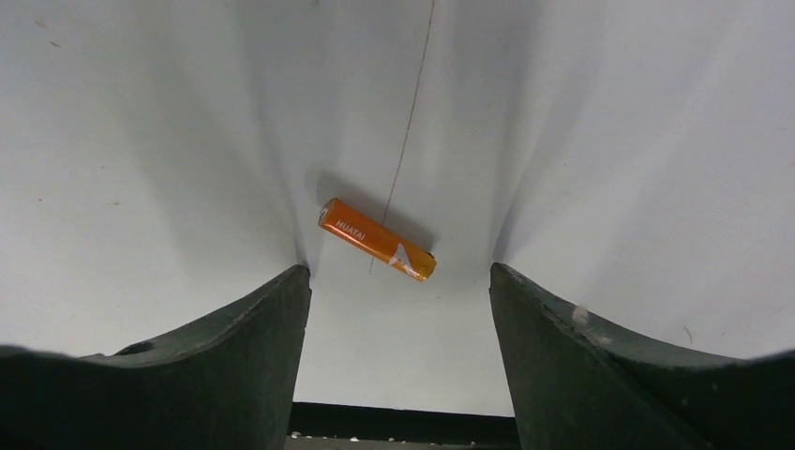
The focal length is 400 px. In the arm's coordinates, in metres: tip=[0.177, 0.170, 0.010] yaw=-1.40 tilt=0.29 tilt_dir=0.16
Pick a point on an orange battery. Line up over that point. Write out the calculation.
Orange battery: pixel (343, 220)
Spot straight below the gripper: (399, 267)
Error right in the image: about -0.018 m
Error up in the image: about 0.025 m
Image right, in the arm's axes = (cos(yaw), sin(yaw)) = (cos(-1.40), sin(-1.40)) = (0.170, -0.985)
Image up, in the arm's axes = (-sin(yaw), cos(yaw)) = (0.985, 0.170)
Move = error right * image right + error up * image up = -0.018 * (0.170, -0.985) + 0.025 * (0.985, 0.170) = (0.022, 0.022) m
Target = tip + move = (0.177, 0.170) + (0.022, 0.022) = (0.199, 0.192) m
Length of the move = sqrt(0.022^2 + 0.022^2) = 0.031 m
Lined up before the move (within 0.02 m)? 0.031 >= 0.02, so no
